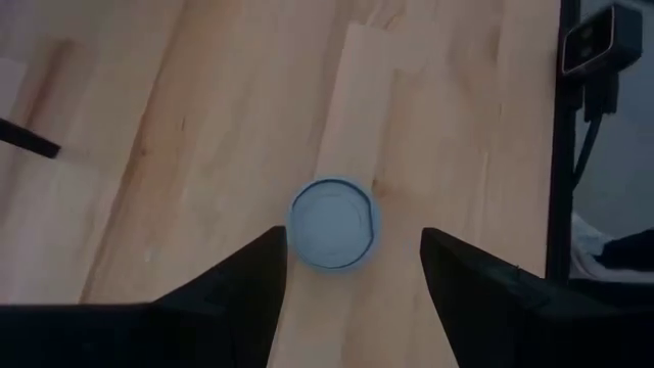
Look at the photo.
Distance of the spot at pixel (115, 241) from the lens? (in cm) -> 23.3 centimeters
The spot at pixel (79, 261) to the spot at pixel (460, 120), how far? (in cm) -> 31.0 centimeters
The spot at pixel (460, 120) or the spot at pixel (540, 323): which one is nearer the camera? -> The spot at pixel (540, 323)
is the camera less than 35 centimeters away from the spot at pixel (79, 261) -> Yep
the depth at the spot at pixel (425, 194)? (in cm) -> 26.4 centimeters
